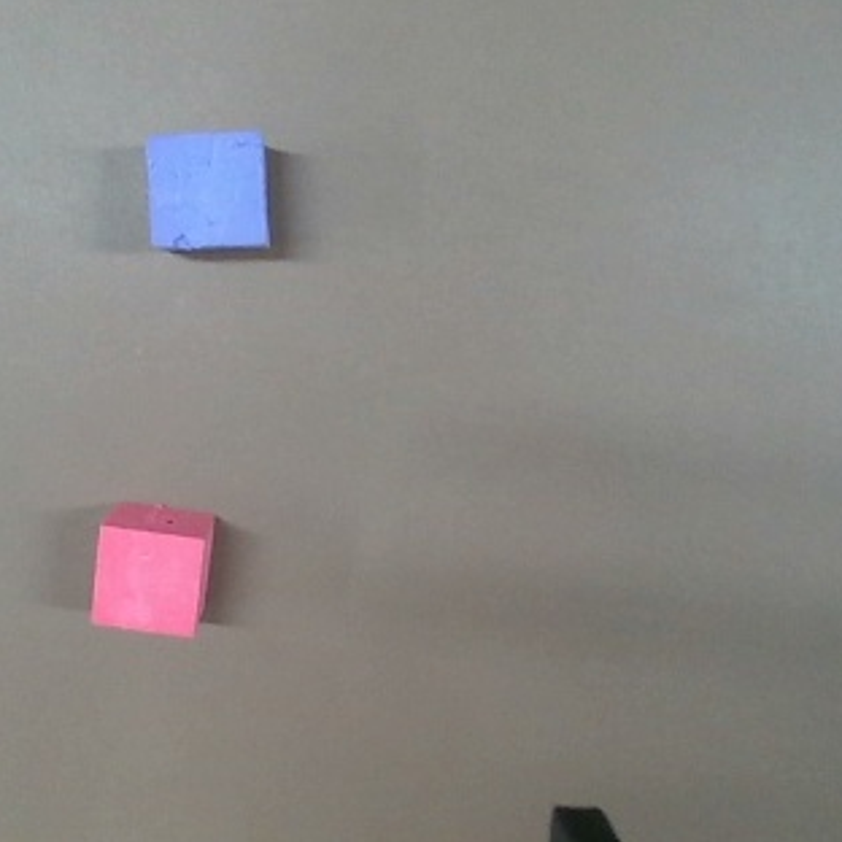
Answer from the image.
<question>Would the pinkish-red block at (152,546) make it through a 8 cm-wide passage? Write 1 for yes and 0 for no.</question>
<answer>1</answer>
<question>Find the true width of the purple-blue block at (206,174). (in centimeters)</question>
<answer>Somewhere near 6.2 cm.</answer>
